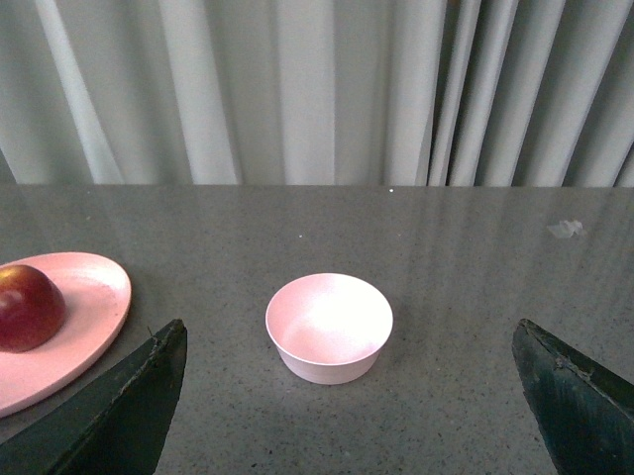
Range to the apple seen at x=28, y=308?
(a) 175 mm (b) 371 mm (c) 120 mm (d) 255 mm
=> (b)
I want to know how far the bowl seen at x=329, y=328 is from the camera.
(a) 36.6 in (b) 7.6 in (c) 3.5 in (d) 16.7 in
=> (d)
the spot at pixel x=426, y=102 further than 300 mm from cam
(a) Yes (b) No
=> (a)
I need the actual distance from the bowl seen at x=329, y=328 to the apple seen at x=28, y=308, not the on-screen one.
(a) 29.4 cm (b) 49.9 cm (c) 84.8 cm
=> (a)
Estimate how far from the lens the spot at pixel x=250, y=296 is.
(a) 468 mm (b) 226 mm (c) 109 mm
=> (a)
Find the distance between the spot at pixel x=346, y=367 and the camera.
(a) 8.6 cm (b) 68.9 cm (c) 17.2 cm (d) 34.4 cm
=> (d)
